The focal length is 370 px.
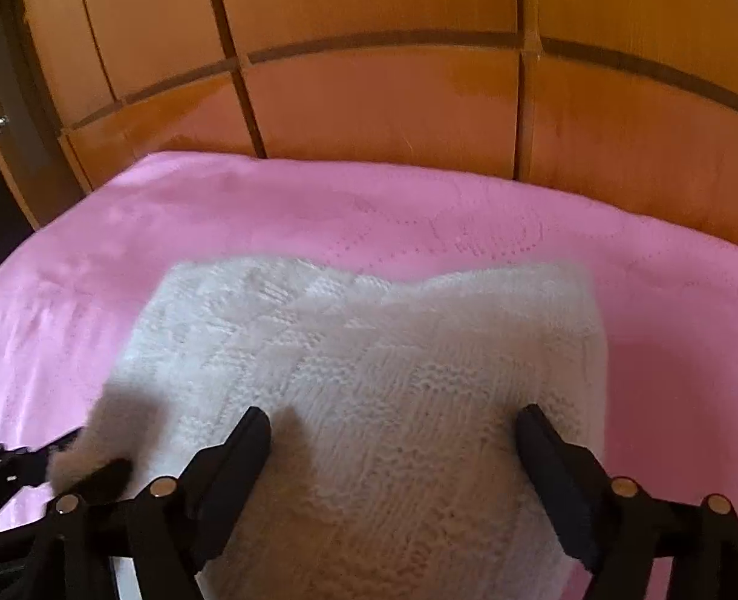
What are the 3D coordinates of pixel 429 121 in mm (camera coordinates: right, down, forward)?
(70, -215, 409)

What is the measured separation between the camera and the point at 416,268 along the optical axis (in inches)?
11.08

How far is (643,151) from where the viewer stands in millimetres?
302

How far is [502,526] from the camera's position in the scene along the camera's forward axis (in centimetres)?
9.1

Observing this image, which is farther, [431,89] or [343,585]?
[431,89]

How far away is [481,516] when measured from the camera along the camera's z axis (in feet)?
0.308

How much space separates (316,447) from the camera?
0.116 metres

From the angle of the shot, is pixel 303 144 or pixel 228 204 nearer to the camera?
pixel 228 204

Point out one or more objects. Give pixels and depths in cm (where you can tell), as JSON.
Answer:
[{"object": "pink bedspread", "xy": [724, 364]}, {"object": "wooden panelled wardrobe", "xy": [392, 63], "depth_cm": 37.3}]

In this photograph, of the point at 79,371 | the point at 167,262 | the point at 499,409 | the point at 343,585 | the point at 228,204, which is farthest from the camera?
the point at 228,204

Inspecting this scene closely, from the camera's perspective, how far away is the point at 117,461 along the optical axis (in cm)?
12.8

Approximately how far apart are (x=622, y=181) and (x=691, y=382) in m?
0.268

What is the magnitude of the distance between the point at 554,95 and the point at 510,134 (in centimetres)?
7.2

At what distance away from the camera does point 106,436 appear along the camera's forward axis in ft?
0.446

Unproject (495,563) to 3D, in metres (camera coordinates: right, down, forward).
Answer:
(0.036, 0.077, 0.085)

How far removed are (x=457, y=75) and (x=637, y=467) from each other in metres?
0.398

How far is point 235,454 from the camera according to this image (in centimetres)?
9.0

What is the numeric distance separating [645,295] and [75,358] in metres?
0.485
